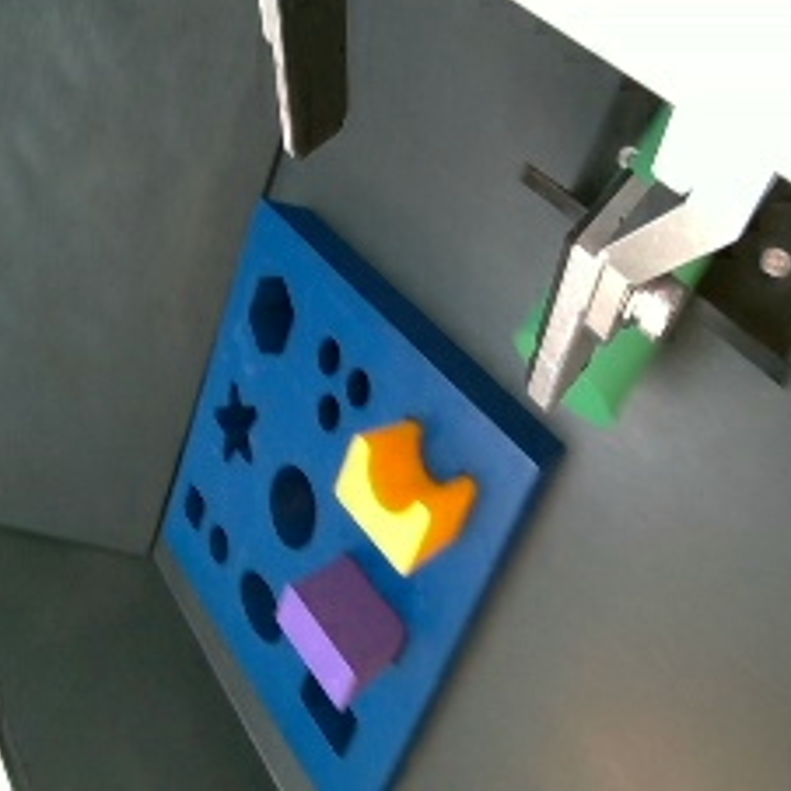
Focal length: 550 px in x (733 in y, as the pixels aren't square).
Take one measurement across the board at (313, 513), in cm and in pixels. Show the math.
Actual size ≈ 32.1 cm
Edge pixels: (225, 683), (418, 314)
Apparent size = √((418 - 225)² + (683 - 314)²) = 416 px
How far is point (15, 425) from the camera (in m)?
0.470
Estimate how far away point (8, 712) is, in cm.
42.2
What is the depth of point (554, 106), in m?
0.311
